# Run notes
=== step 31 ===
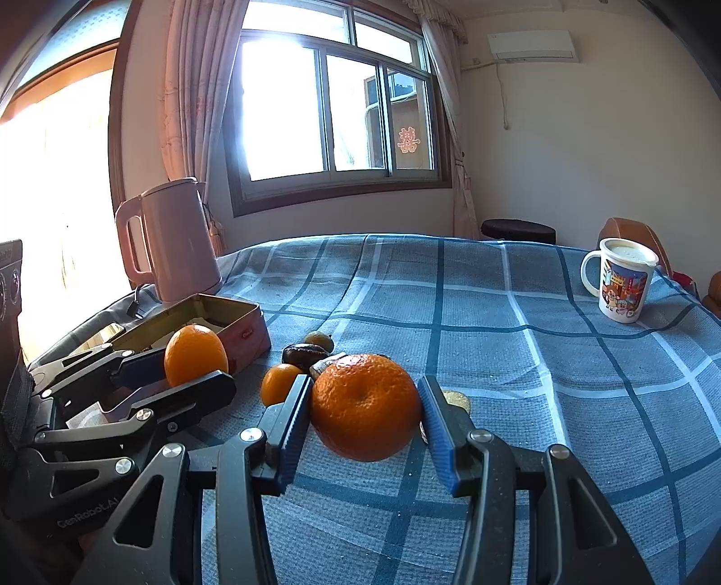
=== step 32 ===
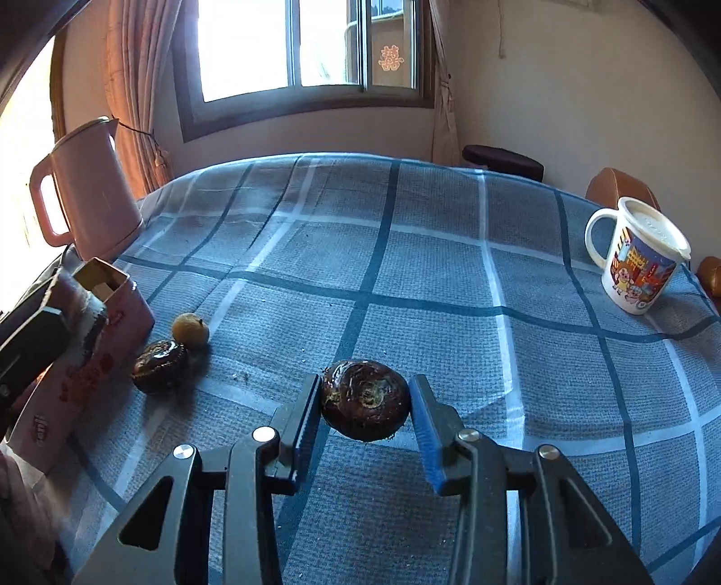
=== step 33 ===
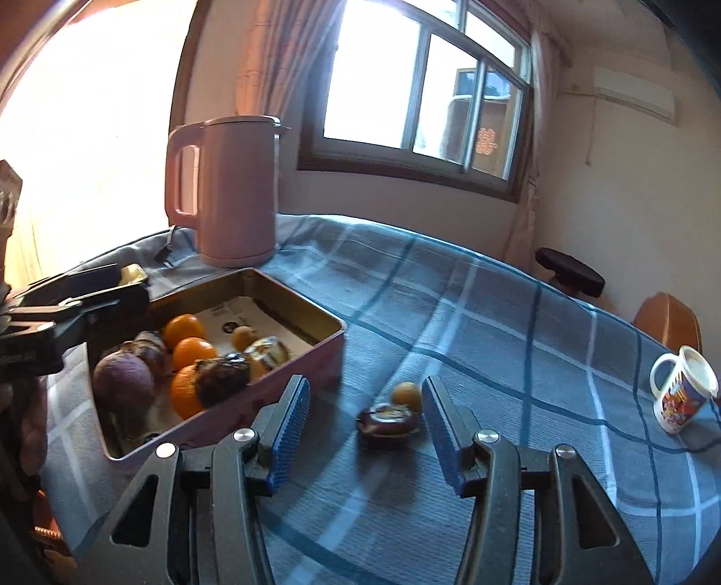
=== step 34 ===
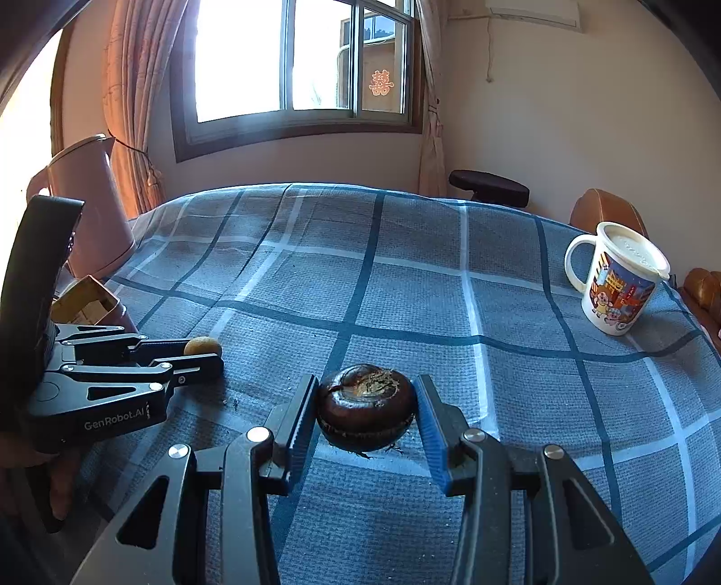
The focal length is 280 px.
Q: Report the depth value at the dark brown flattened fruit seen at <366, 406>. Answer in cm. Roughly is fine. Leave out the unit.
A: 10
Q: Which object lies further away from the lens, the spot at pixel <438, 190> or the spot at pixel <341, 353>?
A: spot at pixel <438, 190>
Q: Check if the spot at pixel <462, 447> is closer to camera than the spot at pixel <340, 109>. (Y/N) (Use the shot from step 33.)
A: Y.
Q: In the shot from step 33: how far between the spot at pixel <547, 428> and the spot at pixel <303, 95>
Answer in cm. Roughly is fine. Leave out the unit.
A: 124
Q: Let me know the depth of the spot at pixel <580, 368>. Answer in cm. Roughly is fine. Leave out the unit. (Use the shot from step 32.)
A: 15
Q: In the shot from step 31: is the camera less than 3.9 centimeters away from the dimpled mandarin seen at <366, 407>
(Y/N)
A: N.
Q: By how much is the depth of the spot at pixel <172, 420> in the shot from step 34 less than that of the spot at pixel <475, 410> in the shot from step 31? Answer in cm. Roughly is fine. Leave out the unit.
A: 5
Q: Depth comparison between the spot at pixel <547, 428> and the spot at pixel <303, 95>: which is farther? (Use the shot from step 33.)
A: spot at pixel <303, 95>
